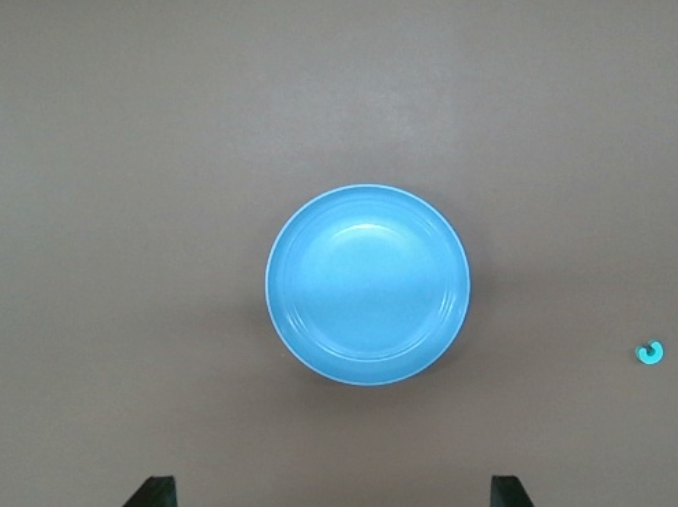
Estimate the camera's range to the blue plate located at (x=367, y=285).
52.5 centimetres
Work out how far pixel (x=502, y=81) is from the camera's viewpoint.
50.4 centimetres
what depth is pixel (x=487, y=252) at
52.2 centimetres
Camera distance of pixel (x=495, y=381)?
53.5 centimetres
